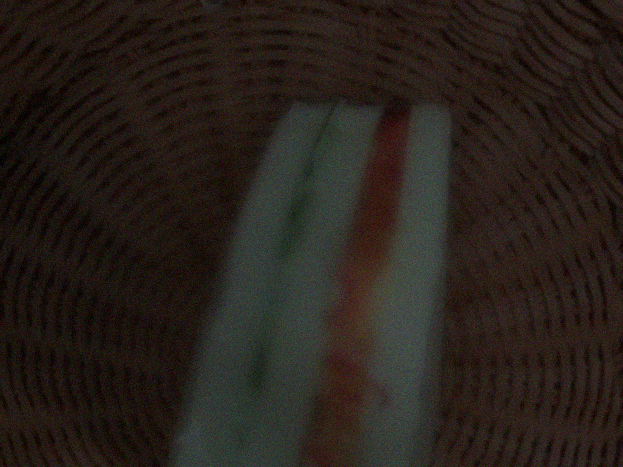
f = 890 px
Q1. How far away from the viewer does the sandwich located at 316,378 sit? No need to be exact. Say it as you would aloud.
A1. Nineteen centimetres

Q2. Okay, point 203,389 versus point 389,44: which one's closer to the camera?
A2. Point 203,389

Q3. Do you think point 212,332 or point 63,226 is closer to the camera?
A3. Point 212,332

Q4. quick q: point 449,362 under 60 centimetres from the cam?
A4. Yes

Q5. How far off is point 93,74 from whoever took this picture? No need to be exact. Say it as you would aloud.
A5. Twenty-seven centimetres

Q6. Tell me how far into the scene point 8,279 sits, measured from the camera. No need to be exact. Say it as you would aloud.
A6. Twenty-eight centimetres

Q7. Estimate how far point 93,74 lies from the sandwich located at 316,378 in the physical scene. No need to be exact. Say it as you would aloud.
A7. Thirteen centimetres

